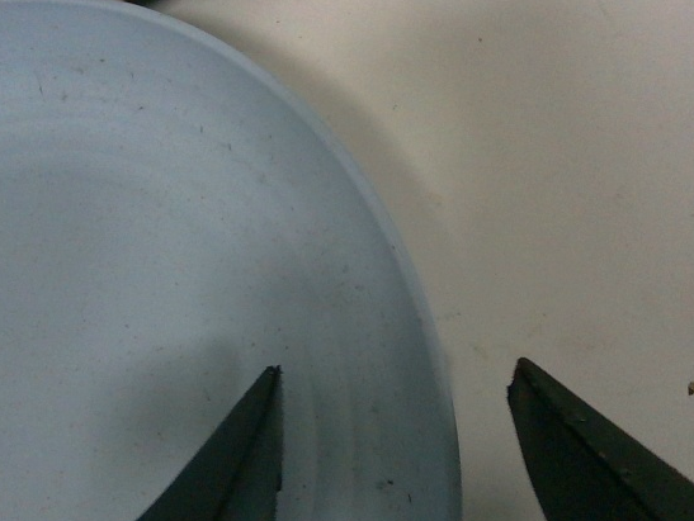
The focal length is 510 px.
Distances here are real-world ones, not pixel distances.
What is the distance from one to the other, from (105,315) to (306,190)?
0.06 m

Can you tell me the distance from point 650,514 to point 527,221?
0.234 feet

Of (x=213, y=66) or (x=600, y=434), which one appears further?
(x=213, y=66)

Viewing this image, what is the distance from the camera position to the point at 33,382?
123 millimetres

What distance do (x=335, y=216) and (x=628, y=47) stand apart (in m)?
0.09

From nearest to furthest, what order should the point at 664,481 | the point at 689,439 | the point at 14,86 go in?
the point at 664,481, the point at 689,439, the point at 14,86

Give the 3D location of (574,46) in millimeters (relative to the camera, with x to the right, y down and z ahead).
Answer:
(59, -56, 132)

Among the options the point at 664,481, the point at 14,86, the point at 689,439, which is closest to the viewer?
the point at 664,481

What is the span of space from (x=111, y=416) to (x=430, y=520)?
0.08m

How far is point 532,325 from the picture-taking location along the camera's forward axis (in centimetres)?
11.8

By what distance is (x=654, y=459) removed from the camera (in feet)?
0.23

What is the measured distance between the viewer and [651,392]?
0.369 ft

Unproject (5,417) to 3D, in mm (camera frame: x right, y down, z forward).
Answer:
(-84, 39, 121)

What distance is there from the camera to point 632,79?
12.8 cm

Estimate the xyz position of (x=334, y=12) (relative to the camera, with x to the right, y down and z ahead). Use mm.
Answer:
(-4, -70, 142)

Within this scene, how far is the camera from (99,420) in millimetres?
119

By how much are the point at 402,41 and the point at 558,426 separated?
0.10 m

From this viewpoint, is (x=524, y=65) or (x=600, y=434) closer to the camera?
(x=600, y=434)

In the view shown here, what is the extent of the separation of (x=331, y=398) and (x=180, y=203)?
0.06m

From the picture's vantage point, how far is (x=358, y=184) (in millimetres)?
104

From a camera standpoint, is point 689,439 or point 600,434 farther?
point 689,439

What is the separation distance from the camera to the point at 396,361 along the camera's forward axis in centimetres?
10.3

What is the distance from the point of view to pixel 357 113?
0.13m
